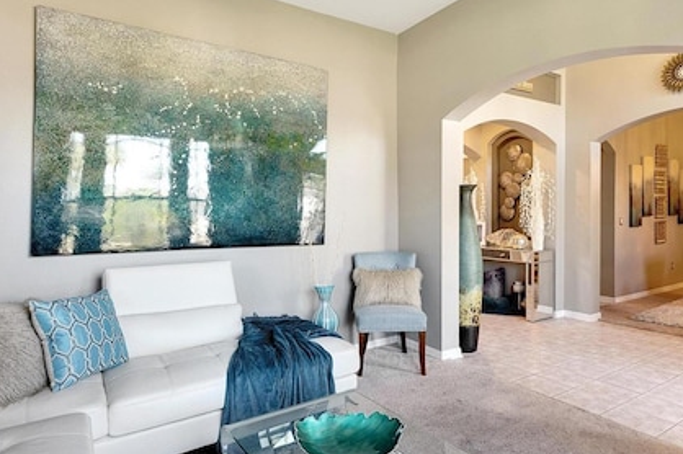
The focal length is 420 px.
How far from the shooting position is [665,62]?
422 cm

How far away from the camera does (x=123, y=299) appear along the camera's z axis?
8.33ft

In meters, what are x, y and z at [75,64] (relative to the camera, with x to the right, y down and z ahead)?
(-1.66, -1.02, 2.55)

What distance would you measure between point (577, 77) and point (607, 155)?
1542mm

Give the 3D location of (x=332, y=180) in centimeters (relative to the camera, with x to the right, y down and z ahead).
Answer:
(-8, -42, 367)

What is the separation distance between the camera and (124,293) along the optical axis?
2552mm

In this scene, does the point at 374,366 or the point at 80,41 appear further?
the point at 374,366

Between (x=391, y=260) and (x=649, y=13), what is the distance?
97.4 inches

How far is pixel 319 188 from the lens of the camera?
3.57 meters

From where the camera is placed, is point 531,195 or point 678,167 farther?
point 678,167

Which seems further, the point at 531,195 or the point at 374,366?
the point at 531,195

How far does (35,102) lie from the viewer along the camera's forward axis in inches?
96.7

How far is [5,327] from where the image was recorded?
6.33ft

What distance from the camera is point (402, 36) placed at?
4.01m

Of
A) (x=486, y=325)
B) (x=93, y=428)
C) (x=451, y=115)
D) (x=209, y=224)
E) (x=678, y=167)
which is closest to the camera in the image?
(x=93, y=428)

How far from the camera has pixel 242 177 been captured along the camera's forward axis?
10.4 ft

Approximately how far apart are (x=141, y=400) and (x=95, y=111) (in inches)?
70.6

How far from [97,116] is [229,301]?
1471 millimetres

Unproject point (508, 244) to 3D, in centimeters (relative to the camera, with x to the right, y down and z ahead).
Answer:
(212, 20, 535)

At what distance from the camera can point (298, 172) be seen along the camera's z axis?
343 centimetres

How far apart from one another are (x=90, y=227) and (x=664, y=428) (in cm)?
368

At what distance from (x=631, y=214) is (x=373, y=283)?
191 inches

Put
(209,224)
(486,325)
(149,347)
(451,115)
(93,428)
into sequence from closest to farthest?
(93,428) < (149,347) < (209,224) < (451,115) < (486,325)
